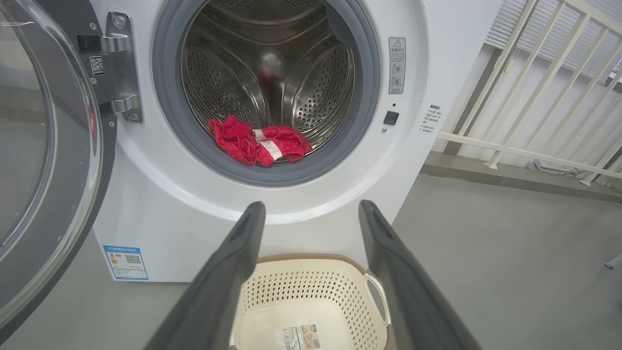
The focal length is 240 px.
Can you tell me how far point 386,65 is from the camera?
342 mm

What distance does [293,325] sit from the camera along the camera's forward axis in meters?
0.53

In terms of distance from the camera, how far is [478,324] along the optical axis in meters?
0.68

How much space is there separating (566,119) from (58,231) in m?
2.18

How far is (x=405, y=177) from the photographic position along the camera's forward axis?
1.445 feet

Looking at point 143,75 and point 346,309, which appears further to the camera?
point 346,309

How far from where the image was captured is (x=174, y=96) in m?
0.34

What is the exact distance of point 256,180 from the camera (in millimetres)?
446

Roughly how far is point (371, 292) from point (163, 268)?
443 millimetres

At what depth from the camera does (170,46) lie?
1.004ft

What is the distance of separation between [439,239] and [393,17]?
35.66 inches

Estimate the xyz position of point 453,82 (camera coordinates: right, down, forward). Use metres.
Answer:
(0.215, -0.158, 0.353)

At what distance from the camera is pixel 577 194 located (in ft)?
5.16

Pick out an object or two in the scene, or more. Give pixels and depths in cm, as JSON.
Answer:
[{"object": "white railing", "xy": [529, 96], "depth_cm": 129.1}, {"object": "white washing machine", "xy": [427, 73], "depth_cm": 34.6}, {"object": "cream basket", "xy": [311, 301], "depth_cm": 58.2}]

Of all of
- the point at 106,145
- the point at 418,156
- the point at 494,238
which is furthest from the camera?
the point at 494,238

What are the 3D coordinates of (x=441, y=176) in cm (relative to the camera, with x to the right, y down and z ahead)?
(82.3, -6.4, 148.9)

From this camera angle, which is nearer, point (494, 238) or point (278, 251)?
point (278, 251)

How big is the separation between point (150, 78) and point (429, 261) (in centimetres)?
92.7
